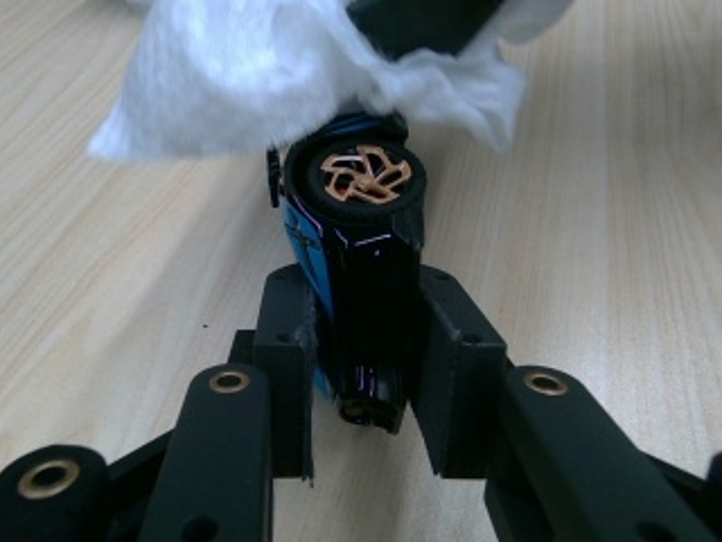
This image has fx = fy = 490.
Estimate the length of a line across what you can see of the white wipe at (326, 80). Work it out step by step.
Real size ~ 7.6 cm
Opposite edges: (127, 80), (524, 80)
Apparent size = 524 - 127 = 397 px
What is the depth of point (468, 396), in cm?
7.4
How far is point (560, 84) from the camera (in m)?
0.21
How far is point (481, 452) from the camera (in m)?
0.08
